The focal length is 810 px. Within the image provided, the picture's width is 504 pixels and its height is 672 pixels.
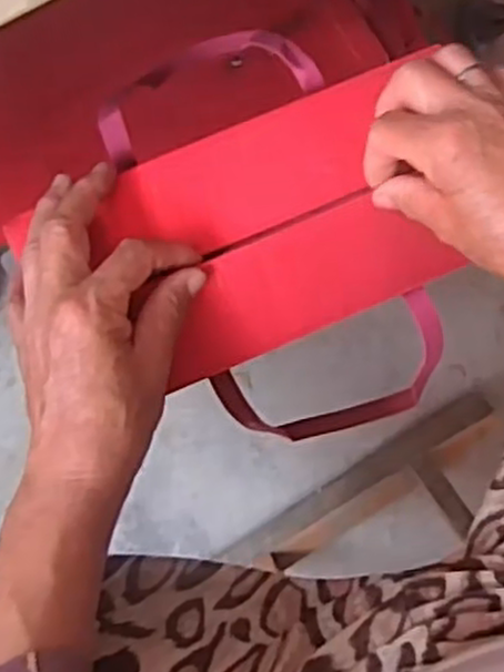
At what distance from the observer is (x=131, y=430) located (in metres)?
0.381

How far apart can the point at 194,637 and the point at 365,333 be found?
39.8 centimetres

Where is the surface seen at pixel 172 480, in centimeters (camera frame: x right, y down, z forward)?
(-6.9, 12.8, 77.0)

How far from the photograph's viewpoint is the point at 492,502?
17.53 inches

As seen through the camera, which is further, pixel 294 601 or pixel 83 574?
pixel 294 601

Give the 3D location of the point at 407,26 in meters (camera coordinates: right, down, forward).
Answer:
(0.128, -0.254, 0.629)

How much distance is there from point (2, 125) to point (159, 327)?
0.331m

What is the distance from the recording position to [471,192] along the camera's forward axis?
354 millimetres

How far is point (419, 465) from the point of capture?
71.1 centimetres

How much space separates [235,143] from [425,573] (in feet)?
0.812

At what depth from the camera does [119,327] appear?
390 mm

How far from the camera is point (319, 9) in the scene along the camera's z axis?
2.047ft

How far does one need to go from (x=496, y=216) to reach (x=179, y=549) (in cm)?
51.2

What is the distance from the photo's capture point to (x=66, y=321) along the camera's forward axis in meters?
0.384

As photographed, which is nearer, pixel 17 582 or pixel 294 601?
pixel 17 582

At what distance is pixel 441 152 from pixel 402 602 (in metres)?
0.212

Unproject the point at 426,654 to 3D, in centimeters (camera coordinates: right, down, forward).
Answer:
(7.8, 13.8, 37.2)

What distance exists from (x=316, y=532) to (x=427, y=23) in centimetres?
44.6

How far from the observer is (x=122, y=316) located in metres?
0.394

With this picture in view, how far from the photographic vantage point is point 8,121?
65.3cm

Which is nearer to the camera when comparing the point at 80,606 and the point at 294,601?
the point at 80,606
